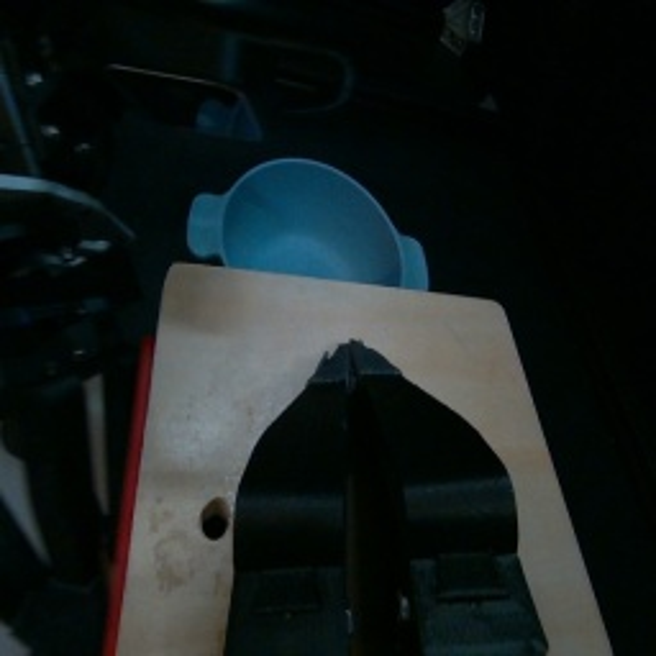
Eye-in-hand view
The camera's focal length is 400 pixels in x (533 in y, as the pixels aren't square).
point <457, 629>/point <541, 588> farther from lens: point <541, 588>
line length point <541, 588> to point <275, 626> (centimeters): 11.0
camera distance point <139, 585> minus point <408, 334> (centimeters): -6.2
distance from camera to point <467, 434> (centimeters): 8.6
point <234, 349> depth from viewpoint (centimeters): 14.3
